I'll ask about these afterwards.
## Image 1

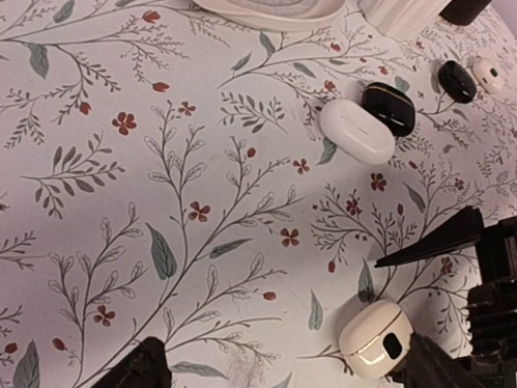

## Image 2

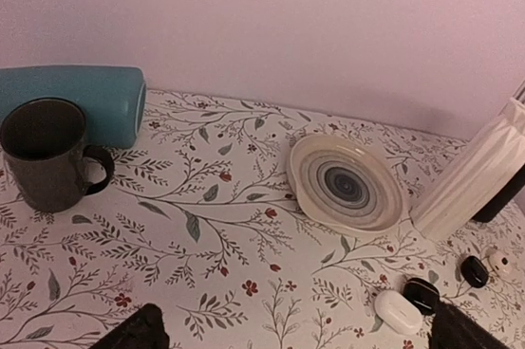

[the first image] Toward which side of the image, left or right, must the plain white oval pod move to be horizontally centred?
Left
